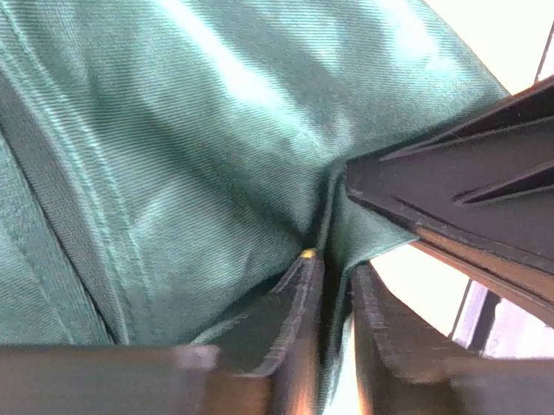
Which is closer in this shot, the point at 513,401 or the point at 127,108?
the point at 513,401

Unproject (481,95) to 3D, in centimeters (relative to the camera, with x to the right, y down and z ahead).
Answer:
(6.1, -3.3, 13.4)

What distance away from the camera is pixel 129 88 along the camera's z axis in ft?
0.387

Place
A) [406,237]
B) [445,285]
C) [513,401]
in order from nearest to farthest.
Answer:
[513,401]
[406,237]
[445,285]

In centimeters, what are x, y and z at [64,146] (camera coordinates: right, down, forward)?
(-4.7, -1.4, 11.3)

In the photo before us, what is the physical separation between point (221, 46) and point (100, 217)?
2.02 inches

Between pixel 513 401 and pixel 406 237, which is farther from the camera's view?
pixel 406 237

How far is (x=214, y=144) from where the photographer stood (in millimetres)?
129

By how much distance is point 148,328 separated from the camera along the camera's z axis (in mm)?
133

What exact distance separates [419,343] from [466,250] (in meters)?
0.053

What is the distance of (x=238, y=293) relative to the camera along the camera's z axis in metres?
0.147

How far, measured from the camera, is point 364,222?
137mm

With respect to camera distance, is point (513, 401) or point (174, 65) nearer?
point (513, 401)

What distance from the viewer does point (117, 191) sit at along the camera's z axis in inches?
4.74

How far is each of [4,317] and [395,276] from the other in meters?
0.135

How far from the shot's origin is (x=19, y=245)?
0.372 feet

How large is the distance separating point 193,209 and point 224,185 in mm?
11

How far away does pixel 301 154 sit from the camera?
13.8 centimetres

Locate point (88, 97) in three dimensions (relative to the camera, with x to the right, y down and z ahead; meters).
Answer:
(-0.043, -0.025, 0.115)

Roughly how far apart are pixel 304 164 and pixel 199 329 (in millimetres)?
57

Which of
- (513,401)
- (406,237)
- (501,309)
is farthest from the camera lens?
(501,309)

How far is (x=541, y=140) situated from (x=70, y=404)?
0.130 m

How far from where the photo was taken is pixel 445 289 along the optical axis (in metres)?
0.218
